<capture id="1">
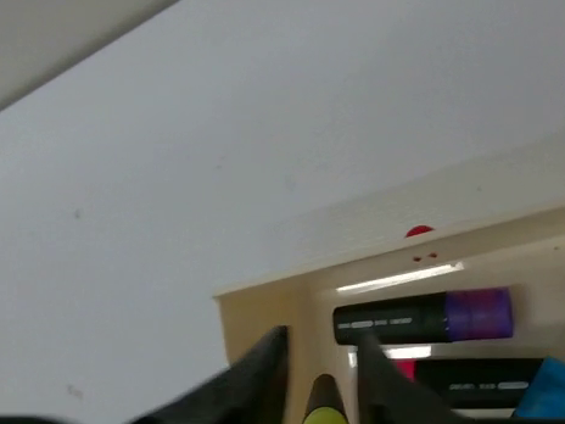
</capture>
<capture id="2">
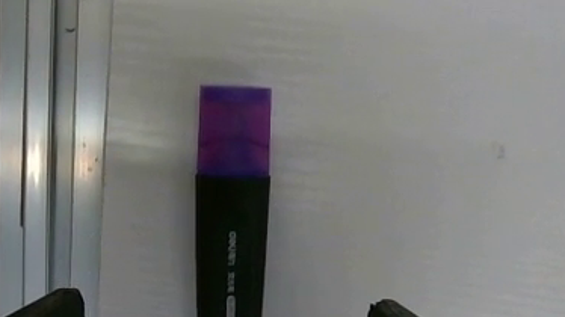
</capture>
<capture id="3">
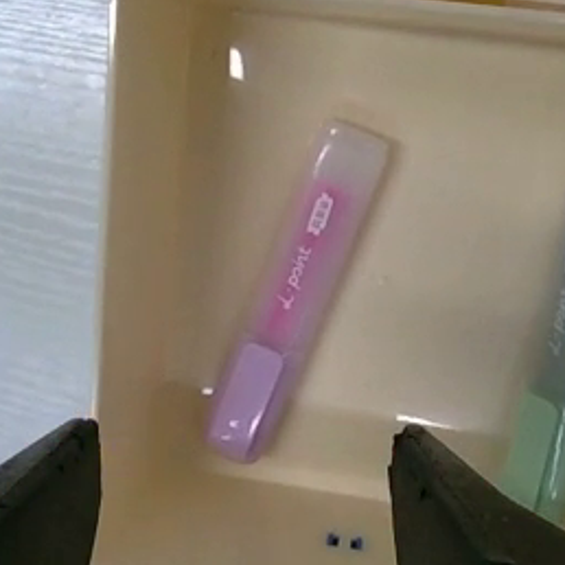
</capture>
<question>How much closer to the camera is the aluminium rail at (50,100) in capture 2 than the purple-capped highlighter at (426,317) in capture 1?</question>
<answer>4.1 cm.</answer>
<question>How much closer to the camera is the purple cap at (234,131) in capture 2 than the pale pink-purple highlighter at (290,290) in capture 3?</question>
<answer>7.5 cm.</answer>
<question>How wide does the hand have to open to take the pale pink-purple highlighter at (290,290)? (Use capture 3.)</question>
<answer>2.1 cm.</answer>
